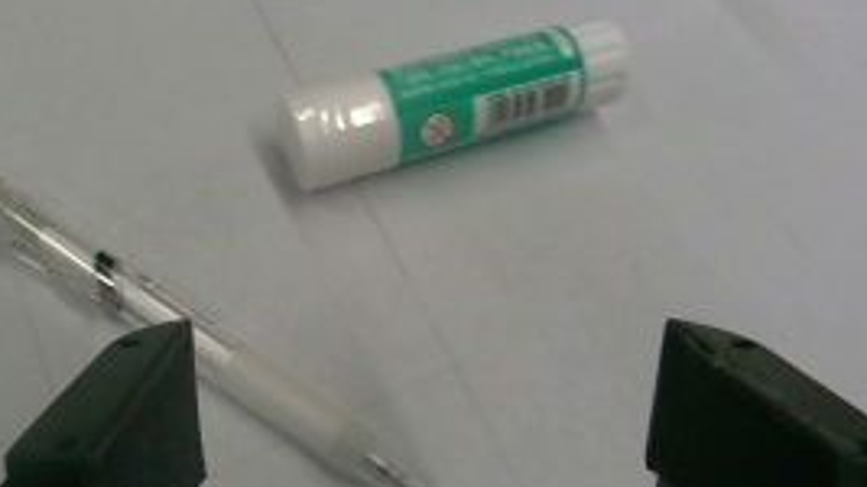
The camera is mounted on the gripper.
how wide would u say the glue stick at (x=365, y=124) is
Give it in inches. Number only.
0.9

What distance is the glue stick at (x=365, y=124) from the camera at? Give it in inches. Number only.
7.0

Actual length of the glue stick at (x=365, y=124), please. Give it in inches. Number only.
3.8

